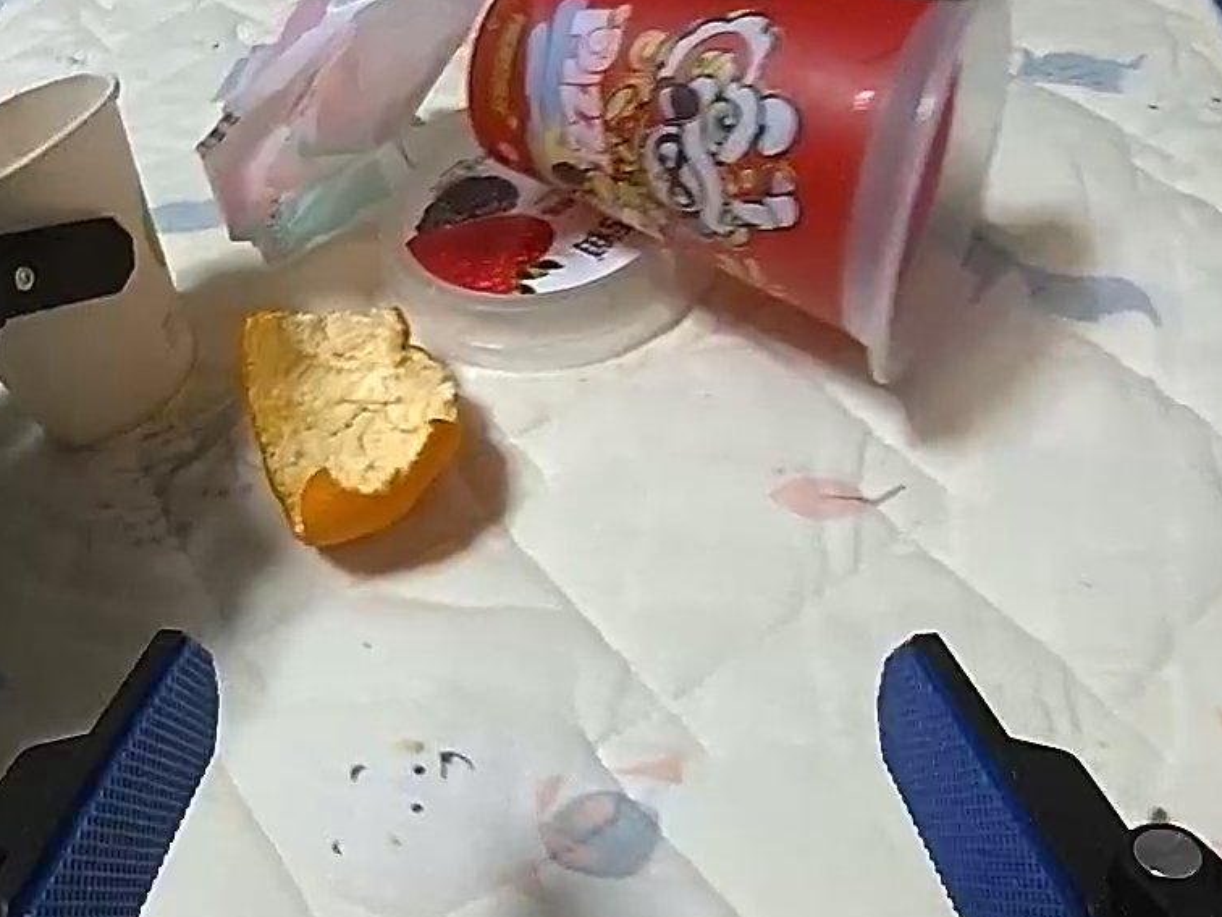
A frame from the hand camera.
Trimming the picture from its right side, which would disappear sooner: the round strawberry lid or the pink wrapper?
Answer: the round strawberry lid
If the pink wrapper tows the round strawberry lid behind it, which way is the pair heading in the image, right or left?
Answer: left
